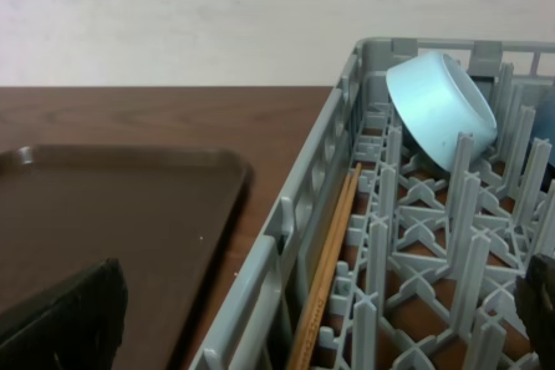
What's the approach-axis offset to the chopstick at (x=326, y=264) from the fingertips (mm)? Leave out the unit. 153
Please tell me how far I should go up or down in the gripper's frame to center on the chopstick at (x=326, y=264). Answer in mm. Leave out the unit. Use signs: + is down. 125
